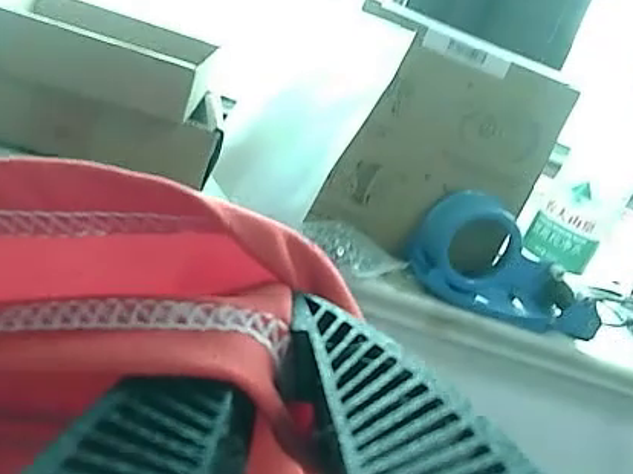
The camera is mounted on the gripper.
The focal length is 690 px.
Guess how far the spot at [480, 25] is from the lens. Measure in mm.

656 mm

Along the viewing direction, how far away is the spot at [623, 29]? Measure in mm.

721 mm

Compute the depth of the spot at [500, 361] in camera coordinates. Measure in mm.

544 mm

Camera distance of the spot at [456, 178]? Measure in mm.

566 mm

